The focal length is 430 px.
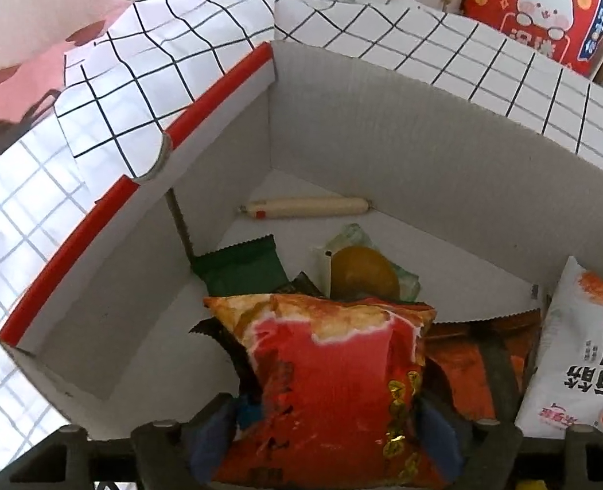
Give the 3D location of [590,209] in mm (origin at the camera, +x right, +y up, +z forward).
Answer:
(158, 25, 199)

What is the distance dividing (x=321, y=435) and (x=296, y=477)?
17 mm

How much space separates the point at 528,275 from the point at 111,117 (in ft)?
1.119

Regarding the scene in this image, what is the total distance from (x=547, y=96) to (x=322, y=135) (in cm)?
28.5

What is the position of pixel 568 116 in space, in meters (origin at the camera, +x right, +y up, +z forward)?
(0.270, 0.141, 0.368)

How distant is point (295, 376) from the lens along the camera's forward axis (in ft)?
0.420

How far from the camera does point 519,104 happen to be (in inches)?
14.59

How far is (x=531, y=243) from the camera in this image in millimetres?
240

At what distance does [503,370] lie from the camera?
0.614 feet

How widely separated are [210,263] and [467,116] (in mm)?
168

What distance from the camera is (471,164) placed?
8.98 inches

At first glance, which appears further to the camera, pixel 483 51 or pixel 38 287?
pixel 483 51

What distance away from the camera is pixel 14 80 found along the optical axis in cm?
37.9

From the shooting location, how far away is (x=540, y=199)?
0.216 meters

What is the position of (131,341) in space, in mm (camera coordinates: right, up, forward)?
(-96, -52, 225)

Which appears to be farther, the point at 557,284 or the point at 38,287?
the point at 557,284

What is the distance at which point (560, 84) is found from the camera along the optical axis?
39.8 centimetres

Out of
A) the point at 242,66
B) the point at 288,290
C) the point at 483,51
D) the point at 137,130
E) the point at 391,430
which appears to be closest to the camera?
the point at 391,430

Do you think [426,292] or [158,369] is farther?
[426,292]

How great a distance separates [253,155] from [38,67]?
0.340 meters

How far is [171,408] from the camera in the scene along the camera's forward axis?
221 millimetres

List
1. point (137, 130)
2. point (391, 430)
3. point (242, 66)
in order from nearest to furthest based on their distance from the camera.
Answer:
point (391, 430)
point (242, 66)
point (137, 130)

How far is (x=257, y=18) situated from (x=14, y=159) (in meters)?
0.257
